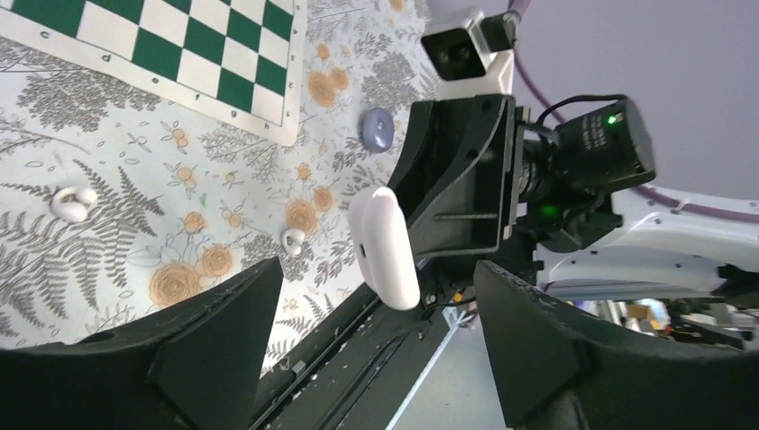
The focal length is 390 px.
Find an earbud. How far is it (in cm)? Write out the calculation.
Pixel: (70, 210)
Endpoints: (64, 218), (80, 187)
Span in pixels = sqrt((80 - 64)^2 + (218 - 187)^2) = 35 px
Real span: about 2.5 cm
Distance = focal length * real span / span in pixels = 390 * 2.5 / 35 = 27.9 cm
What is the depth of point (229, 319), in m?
0.101
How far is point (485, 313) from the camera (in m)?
0.135
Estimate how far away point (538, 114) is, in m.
0.737
